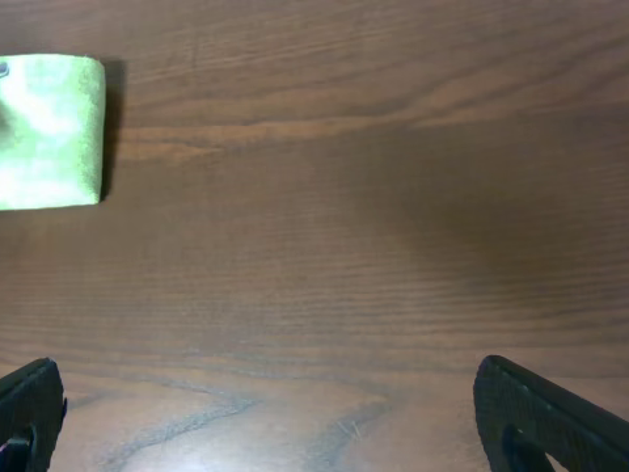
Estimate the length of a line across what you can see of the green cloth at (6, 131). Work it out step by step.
True span ~ 12.6 cm
Endpoints: (6, 57), (6, 209)
Apparent span = 209 - 57 = 152 px
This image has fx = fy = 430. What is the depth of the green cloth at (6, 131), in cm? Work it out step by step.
Depth = focal length * true span / apparent span = 430 * 12.6 / 152 = 35.6 cm
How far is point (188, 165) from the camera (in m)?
0.332
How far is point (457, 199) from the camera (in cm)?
27.4
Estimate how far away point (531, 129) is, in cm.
27.5
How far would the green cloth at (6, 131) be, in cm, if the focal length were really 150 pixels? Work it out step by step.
Depth = focal length * true span / apparent span = 150 * 12.6 / 152 = 12.4 cm
